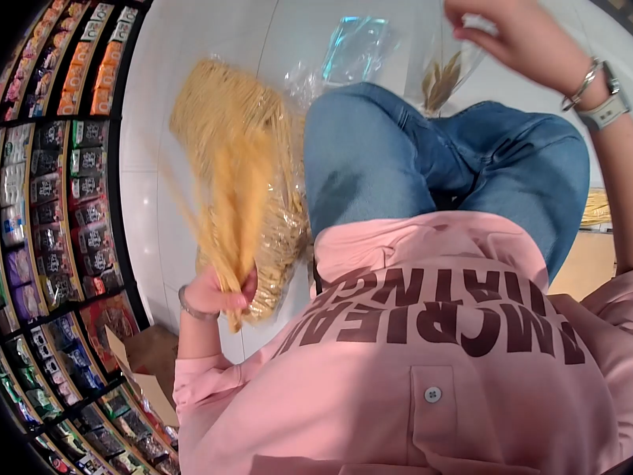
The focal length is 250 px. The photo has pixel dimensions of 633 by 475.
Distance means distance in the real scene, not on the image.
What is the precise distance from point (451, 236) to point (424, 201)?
0.087 metres

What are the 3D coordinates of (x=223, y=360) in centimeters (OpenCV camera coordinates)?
(-14.8, 19.1, 32.6)

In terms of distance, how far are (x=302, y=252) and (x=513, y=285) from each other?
1.930 feet

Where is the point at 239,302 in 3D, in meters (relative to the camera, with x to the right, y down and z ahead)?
(-0.084, 0.070, 0.248)

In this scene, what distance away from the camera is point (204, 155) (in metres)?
0.650

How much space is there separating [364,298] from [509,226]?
25.4 centimetres

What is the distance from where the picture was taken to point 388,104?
35.1cm

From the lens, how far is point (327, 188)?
386 mm

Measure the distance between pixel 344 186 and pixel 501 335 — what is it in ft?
0.980

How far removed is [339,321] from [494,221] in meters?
0.279

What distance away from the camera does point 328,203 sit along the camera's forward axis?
1.281 feet

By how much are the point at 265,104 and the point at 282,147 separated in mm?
139

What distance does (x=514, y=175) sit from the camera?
286 mm

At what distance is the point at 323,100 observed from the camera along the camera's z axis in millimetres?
371

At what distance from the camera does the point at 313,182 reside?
405 mm

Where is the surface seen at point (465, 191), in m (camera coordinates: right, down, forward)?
(0.331, -0.104, 0.465)

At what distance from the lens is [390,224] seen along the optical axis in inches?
13.95

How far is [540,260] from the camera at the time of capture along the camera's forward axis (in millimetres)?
252
